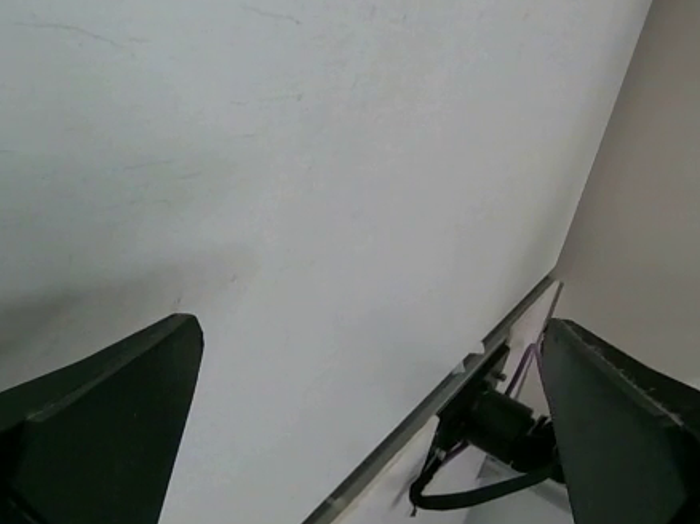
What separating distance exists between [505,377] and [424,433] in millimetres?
235

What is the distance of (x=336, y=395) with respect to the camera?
13.43 inches

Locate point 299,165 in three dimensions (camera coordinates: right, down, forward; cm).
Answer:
(-1.7, -3.4, 22.0)

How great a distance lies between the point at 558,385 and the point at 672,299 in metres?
0.71

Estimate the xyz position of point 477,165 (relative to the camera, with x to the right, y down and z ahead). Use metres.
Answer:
(0.077, -0.059, 0.377)

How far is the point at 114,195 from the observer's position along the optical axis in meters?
0.16

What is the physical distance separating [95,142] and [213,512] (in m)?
0.19

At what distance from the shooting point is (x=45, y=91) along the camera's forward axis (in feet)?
0.44

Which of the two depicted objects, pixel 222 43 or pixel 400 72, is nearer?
pixel 222 43

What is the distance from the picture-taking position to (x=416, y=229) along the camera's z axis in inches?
13.30

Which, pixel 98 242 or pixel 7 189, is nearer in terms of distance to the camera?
pixel 7 189

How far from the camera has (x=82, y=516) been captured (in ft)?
0.32

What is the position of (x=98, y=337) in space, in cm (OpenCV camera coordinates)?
(-6.8, 2.1, 17.5)

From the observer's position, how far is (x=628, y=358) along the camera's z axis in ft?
0.36

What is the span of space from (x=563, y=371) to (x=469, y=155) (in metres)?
0.25

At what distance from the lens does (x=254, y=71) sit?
0.598 ft

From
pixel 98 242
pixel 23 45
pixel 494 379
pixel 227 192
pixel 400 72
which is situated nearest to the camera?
pixel 23 45

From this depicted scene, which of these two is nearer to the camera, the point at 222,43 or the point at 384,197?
the point at 222,43

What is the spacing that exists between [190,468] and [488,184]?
10.36 inches

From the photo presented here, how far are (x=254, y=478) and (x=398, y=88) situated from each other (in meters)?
0.19

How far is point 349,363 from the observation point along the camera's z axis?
338 mm

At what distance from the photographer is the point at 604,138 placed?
0.73 m

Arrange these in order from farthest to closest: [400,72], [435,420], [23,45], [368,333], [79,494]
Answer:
[435,420] > [368,333] > [400,72] > [23,45] > [79,494]
